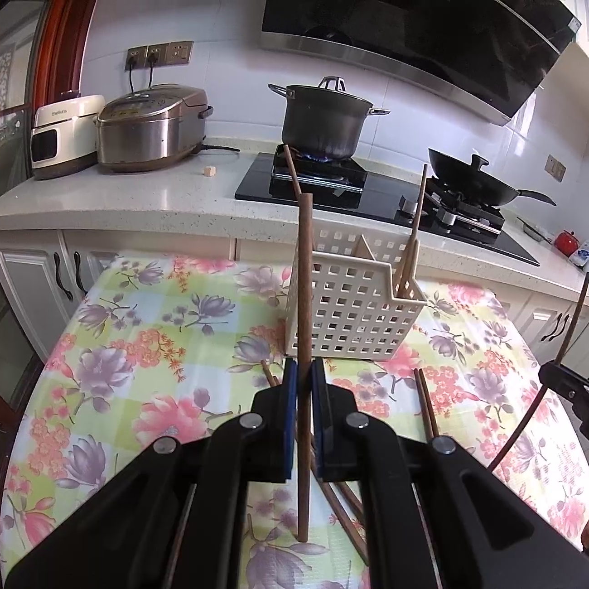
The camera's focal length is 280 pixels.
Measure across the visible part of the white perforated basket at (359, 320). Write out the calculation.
Real size ~ 16.0 cm
Edges: (365, 359), (370, 229)
Size in pixels = sqrt((370 - 365)**2 + (359 - 229)**2) = 130 px
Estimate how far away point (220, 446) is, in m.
0.068
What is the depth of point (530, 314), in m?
0.630
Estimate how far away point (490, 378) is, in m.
0.359
